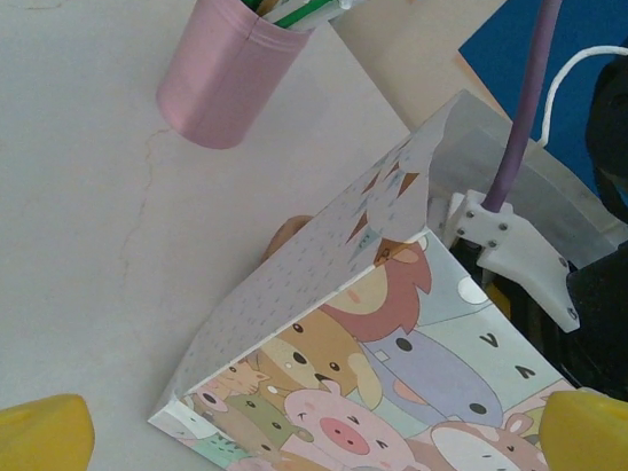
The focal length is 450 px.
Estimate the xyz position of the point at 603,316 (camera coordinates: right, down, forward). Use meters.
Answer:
(0.127, 0.036, 0.197)

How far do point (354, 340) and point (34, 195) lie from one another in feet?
0.999

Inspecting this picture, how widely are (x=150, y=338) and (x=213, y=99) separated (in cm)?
23.0

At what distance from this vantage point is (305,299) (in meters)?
0.178

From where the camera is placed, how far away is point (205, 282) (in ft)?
1.291

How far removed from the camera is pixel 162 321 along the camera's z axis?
13.90 inches

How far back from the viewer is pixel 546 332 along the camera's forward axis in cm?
19.9

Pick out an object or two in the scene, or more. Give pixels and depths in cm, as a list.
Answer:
- bag (399, 386): 17.0 cm

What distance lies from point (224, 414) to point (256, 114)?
0.320 meters

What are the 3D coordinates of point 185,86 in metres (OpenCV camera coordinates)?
(-0.125, -0.144, 0.436)

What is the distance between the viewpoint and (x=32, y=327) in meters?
0.299

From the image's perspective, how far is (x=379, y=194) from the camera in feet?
0.612

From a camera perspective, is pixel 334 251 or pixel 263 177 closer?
pixel 334 251

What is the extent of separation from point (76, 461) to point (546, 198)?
23.8 centimetres

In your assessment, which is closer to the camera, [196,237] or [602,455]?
[602,455]

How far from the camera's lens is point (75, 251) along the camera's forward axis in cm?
34.3

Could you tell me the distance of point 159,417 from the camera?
291 mm
